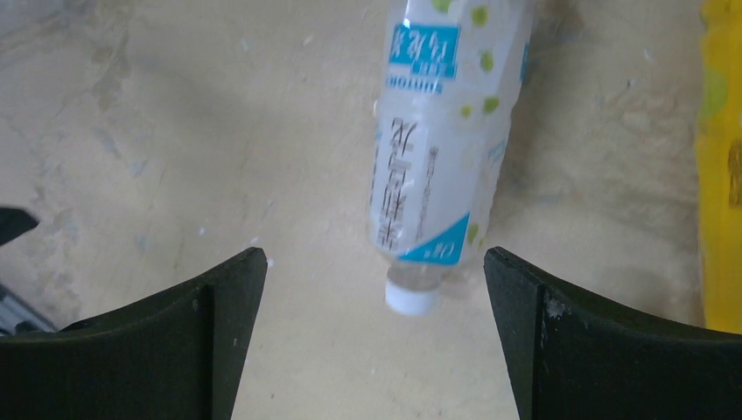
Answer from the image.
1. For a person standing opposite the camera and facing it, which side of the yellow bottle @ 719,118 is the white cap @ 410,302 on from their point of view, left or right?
right
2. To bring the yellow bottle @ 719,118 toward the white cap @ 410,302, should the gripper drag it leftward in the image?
yes
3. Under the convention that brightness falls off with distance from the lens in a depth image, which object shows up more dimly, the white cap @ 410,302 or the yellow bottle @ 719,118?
the white cap
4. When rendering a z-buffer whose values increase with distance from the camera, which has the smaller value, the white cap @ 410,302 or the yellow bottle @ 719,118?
the yellow bottle
